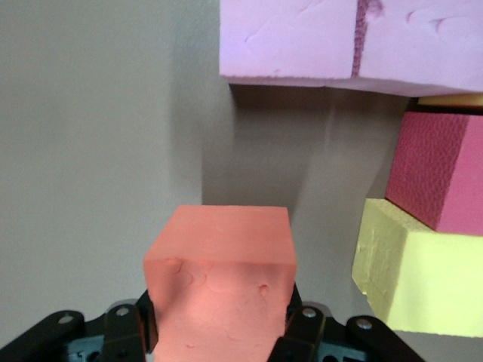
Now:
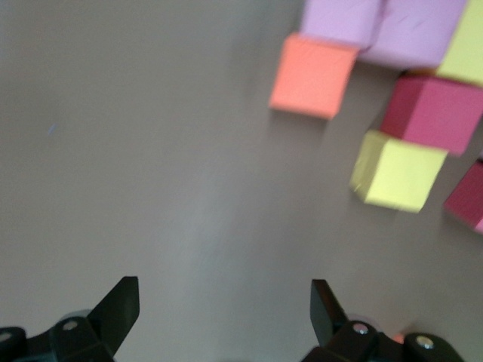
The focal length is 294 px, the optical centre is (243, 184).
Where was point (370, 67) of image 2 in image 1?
[359, 101]
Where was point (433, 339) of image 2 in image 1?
on the gripper
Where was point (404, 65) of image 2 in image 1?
[416, 94]
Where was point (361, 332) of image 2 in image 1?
on the gripper
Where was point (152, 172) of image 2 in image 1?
[48, 291]
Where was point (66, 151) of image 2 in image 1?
out of view
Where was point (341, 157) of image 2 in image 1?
[333, 240]
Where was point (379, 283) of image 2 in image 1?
out of view
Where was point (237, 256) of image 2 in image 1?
out of view
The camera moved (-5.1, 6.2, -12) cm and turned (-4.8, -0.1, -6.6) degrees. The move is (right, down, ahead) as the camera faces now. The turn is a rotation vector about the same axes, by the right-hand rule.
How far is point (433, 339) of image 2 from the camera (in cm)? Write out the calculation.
Same point in image 1: it moves with the camera, so can't triangulate
Depth ≈ 9.6 cm
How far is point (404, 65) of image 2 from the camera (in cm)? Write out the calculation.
Same point in image 1: (416, 94)
Lens distortion: small
Corrected for the turn = (416, 94) rotated by (4.8, 0.1, 6.6) degrees = (432, 88)
Parallax in x = 432 - 404 = 28 px
Pixels from centre = 432 - 243 = 189 px
Depth = (focal length * move right - pixels from centre * move ahead) / parallax = (294 * (-5.1) - 189 * (-12)) / 28 = (-1499.4 - (-2268)) / 28 = 768.6 / 28 = 27.4 cm
